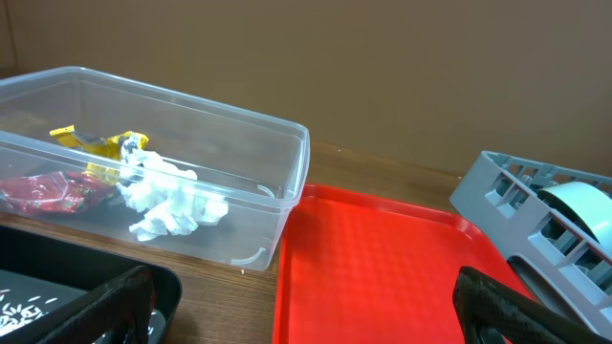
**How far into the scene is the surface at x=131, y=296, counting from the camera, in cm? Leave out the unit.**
8.4

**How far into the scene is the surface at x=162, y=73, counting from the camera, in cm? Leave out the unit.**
57.8

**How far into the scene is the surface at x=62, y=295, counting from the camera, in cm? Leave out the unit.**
23.8

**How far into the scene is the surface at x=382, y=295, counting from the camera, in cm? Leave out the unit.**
32.5

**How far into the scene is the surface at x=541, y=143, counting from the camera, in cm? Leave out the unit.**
62.2

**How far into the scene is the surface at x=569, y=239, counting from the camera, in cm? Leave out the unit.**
35.7

